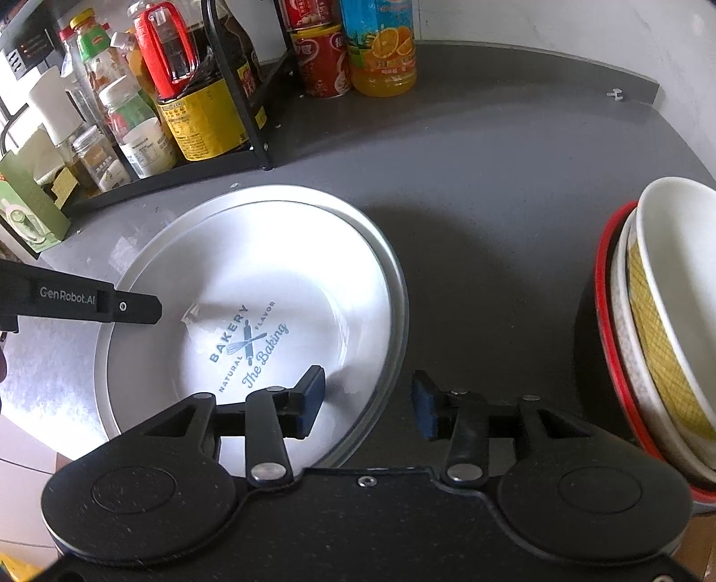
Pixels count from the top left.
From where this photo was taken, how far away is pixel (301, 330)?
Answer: Pixel (301, 330) sits about 17.7 centimeters away.
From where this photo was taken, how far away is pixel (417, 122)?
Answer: Pixel (417, 122) sits about 32.6 centimeters away.
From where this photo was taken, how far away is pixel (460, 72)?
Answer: Pixel (460, 72) sits about 38.5 centimeters away.
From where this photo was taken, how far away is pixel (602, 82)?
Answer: Pixel (602, 82) sits about 34.7 centimeters away.
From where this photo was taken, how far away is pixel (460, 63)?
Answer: Pixel (460, 63) sits about 37.4 centimeters away.
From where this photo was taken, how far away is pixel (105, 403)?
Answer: Pixel (105, 403) sits about 15.0 centimeters away.
